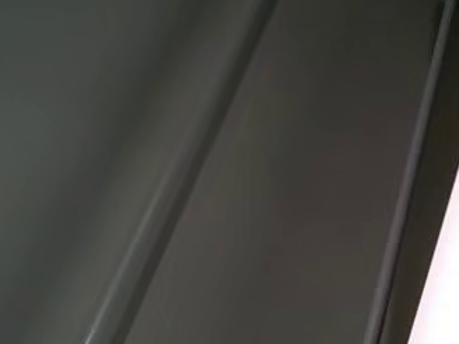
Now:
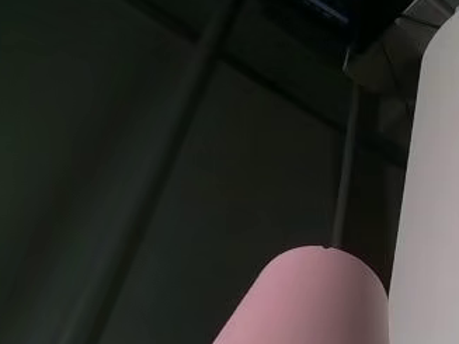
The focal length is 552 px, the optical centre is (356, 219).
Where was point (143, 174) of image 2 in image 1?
[239, 26]
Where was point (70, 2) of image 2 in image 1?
out of view
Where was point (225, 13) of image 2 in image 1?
out of view
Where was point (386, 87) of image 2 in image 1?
out of view
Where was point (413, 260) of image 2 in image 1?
out of view
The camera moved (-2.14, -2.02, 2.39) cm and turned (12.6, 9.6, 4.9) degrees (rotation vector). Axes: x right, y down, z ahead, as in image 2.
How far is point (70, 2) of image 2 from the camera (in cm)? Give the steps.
Match in image 1: out of view, so can't triangulate
Depth by eye ≈ 114.5 cm
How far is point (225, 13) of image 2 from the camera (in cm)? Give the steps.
Match in image 1: out of view, so can't triangulate
Depth by eye ≈ 109.2 cm
